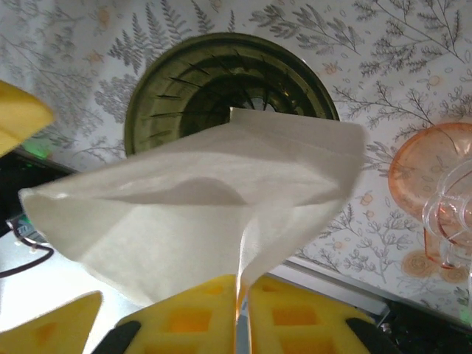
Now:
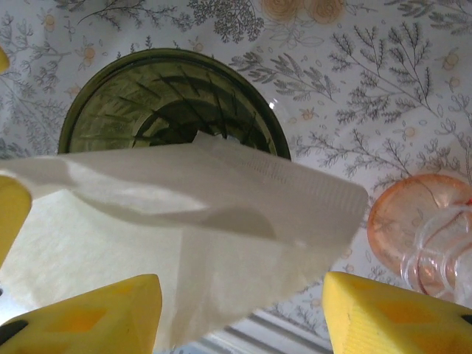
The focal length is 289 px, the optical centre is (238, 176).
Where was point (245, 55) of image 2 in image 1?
[265, 9]
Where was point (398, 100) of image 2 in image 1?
[424, 48]
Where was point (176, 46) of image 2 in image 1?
[193, 3]
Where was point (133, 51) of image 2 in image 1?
[149, 13]
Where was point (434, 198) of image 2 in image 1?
[455, 144]
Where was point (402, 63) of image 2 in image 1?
[431, 7]
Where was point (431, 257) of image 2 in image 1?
[452, 201]
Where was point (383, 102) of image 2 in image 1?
[408, 51]
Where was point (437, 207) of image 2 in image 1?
[457, 154]
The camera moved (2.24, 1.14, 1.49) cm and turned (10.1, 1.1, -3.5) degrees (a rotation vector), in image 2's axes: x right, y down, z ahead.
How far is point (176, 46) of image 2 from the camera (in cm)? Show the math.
In image 1: (193, 3)
Lens distortion: small
Without the rotation = (193, 3) rotated by (-10.1, -1.1, 3.5) degrees = (200, 64)
Disparity in x = 200 - 176 = 24 px
Pixels from centre = 200 - 238 = -38 px
Depth = (focal length · move right - pixels from centre · move ahead) / disparity = (289 · 2.24 - (-38) · 1.49) / 24 = (647.36 - (-56.62)) / 24 = 703.98 / 24 = 29.3 cm
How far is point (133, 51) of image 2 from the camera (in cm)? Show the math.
In image 1: (149, 13)
Lens distortion: small
Without the rotation = (149, 13) rotated by (-10.1, -1.1, 3.5) degrees = (158, 69)
Disparity in x = 158 - 133 = 25 px
Pixels from centre = 158 - 238 = -80 px
Depth = (focal length · move right - pixels from centre · move ahead) / disparity = (289 · 2.24 - (-80) · 1.49) / 25 = (647.36 - (-119.2)) / 25 = 766.56 / 25 = 30.7 cm
